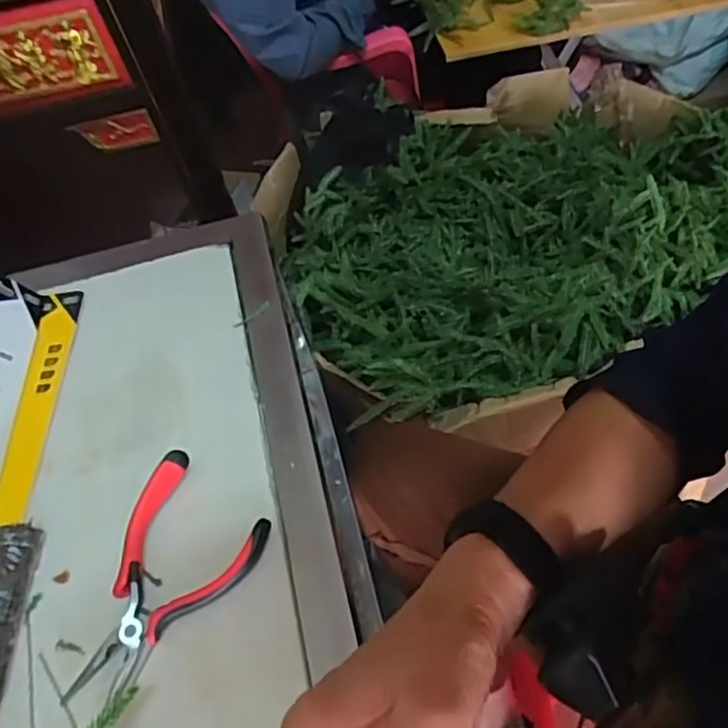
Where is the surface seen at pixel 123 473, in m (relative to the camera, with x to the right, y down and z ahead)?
(-0.157, 0.071, 0.447)

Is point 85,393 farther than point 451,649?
Yes

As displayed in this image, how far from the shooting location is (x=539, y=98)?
105.5 centimetres

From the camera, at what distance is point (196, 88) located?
124.1 centimetres

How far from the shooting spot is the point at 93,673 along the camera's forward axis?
379 millimetres

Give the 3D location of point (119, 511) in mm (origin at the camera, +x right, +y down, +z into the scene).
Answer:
(-153, 92, 432)

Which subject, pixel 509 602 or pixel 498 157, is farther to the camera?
pixel 498 157

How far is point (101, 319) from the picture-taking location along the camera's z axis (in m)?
0.533

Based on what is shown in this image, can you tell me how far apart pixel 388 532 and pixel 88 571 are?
30.7 centimetres

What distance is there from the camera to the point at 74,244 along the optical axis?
115.2 centimetres

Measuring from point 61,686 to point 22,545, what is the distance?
8.5 centimetres

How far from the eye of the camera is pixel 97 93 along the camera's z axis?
86.0 centimetres

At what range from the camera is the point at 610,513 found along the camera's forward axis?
326 mm

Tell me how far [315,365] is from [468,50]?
0.741 meters

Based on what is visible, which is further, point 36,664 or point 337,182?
point 337,182

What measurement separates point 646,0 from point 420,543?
1.084 m

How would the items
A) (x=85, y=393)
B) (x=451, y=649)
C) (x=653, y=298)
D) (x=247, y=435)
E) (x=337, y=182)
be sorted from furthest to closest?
(x=337, y=182) → (x=653, y=298) → (x=85, y=393) → (x=247, y=435) → (x=451, y=649)

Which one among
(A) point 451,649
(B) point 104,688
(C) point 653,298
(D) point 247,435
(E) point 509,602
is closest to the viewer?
(A) point 451,649

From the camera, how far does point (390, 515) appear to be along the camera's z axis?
2.114ft

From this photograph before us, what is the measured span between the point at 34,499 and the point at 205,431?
11.4 centimetres

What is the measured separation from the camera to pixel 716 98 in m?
1.651

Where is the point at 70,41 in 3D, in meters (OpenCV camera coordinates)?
(-0.365, -0.406, 0.818)

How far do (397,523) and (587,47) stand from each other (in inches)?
57.51
